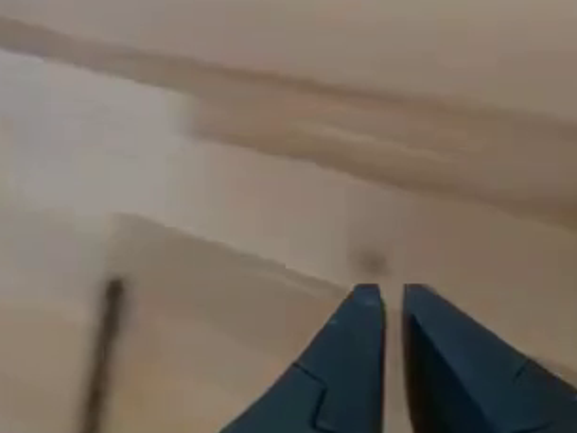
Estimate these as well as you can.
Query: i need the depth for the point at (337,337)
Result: about 82 millimeters
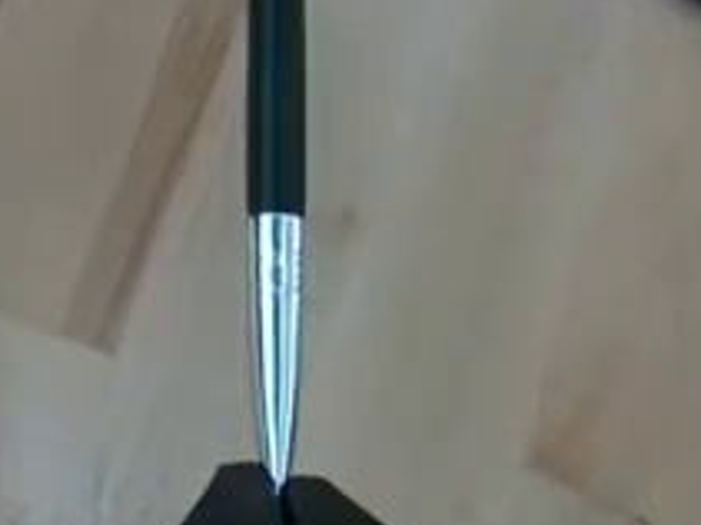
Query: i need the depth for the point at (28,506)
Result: about 169 millimeters
